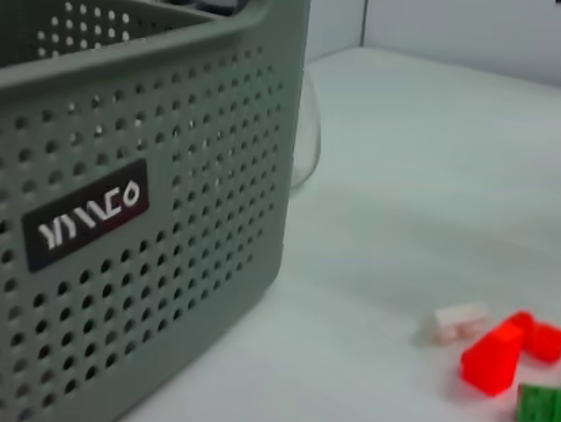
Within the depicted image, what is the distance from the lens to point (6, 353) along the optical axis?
0.273 meters

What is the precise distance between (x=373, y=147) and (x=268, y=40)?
0.326 m

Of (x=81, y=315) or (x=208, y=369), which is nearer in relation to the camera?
(x=81, y=315)

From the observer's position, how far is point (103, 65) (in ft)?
0.861

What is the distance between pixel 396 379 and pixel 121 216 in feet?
0.531

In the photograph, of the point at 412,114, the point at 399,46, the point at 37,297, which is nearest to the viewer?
the point at 37,297

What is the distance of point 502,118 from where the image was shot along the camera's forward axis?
2.518 feet

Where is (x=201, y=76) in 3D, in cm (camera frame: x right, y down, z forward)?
(-3.1, -5.2, 32.2)

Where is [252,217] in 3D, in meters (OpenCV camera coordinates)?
(-0.013, 0.003, 0.394)

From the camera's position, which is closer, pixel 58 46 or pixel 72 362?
pixel 72 362

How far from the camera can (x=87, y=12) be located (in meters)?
0.497

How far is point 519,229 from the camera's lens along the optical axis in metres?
0.548

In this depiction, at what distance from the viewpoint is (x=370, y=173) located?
625 mm

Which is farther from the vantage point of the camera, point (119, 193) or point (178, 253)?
point (178, 253)

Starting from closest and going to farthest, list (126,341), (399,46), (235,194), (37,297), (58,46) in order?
(37,297)
(126,341)
(235,194)
(58,46)
(399,46)

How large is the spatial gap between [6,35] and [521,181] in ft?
1.243

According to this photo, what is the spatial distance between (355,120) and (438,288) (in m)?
0.298

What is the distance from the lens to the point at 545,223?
562 mm

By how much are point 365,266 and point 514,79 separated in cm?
49.5

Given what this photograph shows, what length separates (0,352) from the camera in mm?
271

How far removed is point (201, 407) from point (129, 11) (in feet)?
0.792

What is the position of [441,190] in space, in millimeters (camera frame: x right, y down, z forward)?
(118, -15, 603)

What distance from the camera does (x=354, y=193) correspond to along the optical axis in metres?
0.588
